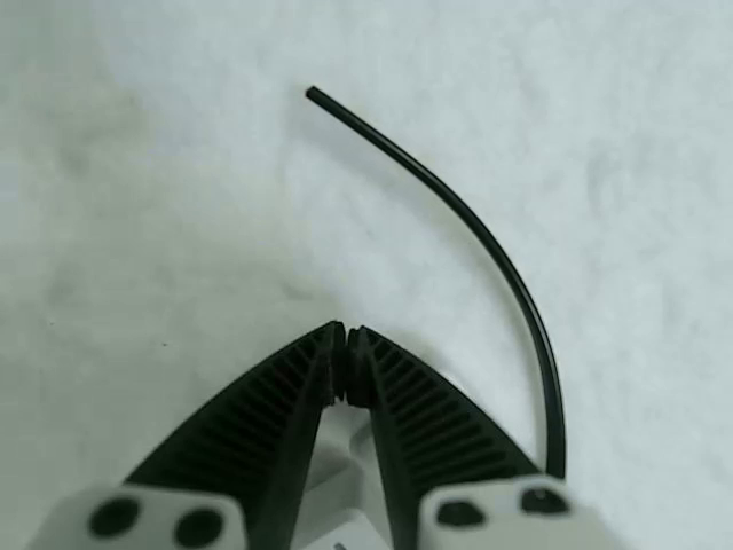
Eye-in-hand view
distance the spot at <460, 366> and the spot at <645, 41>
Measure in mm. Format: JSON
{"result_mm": 94}
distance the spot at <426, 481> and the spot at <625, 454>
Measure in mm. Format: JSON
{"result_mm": 80}
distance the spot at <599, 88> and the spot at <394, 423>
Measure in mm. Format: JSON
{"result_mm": 97}
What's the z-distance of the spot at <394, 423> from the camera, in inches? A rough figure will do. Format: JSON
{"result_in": 4}
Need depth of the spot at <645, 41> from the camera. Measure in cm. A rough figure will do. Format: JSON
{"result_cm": 13}
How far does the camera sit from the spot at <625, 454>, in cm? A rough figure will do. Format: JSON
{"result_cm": 14}
